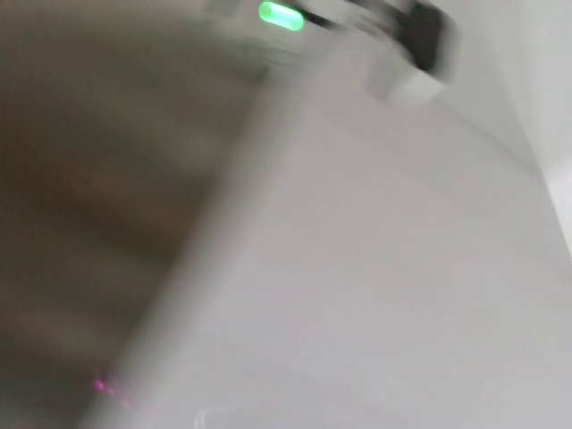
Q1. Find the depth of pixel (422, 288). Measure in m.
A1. Close to 0.508 m.

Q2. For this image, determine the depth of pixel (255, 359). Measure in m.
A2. The depth is 0.424 m.

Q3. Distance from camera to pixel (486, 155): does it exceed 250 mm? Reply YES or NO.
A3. YES

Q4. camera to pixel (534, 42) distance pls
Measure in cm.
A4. About 56.7 cm from the camera.

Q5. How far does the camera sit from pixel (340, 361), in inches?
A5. 17.6 in or so.

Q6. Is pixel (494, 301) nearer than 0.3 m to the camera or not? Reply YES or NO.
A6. NO

